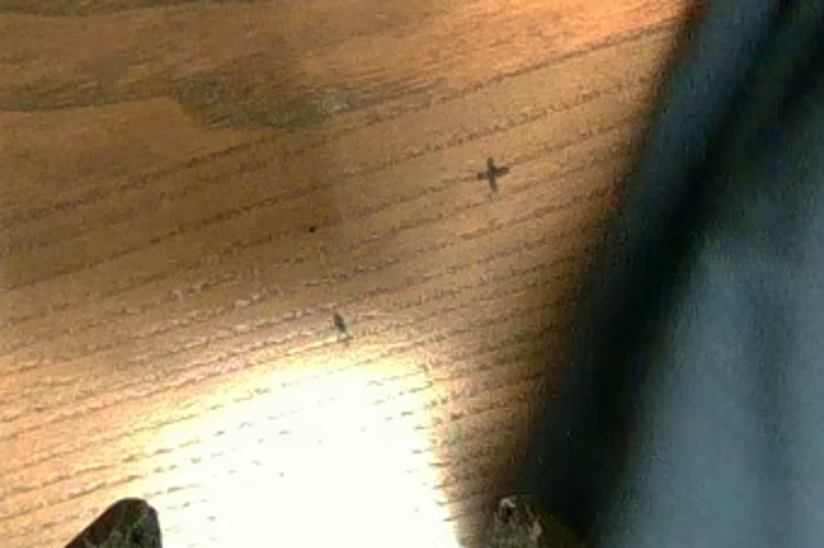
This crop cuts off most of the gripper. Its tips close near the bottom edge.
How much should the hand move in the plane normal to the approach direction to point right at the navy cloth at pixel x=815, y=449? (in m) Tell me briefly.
Shift 0.090 m right and 0.022 m down.

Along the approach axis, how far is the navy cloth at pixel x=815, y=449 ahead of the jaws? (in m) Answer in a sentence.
Along the tool axis, the navy cloth sits beyond the tool tip by 0.043 m.

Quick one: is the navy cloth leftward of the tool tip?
No

